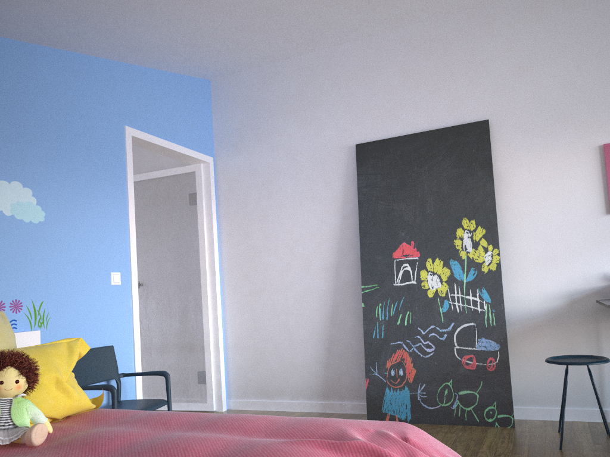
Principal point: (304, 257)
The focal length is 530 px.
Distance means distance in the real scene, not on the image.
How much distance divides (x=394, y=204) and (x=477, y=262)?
2.33ft

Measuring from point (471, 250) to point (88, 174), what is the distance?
2503 millimetres

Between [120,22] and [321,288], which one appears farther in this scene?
[321,288]

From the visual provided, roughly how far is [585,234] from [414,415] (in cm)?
160

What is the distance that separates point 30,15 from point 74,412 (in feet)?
6.26

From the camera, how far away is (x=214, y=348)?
4.36 metres

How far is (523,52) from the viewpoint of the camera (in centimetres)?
354

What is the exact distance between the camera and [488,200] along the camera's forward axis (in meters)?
3.51

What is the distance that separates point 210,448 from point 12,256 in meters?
1.81

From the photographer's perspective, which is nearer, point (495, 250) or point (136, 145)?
point (495, 250)

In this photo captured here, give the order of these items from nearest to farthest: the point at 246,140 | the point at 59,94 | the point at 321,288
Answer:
the point at 59,94 < the point at 321,288 < the point at 246,140

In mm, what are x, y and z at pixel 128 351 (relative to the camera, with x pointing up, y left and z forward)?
(-610, 1147, 3426)

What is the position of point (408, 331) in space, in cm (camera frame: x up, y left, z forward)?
(-51, -71, 362)

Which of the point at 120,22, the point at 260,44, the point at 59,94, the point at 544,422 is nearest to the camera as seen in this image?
the point at 120,22

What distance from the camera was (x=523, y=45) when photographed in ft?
11.6

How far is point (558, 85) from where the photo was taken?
3.44 meters

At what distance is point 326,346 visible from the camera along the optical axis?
4.05 m

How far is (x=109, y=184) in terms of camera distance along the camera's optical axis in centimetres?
341

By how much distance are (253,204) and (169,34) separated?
5.03 feet

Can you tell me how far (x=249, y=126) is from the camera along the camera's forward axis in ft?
14.5

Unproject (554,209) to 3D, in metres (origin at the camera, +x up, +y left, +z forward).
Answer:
(0.31, -1.62, 3.42)

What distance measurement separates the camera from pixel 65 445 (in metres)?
1.68
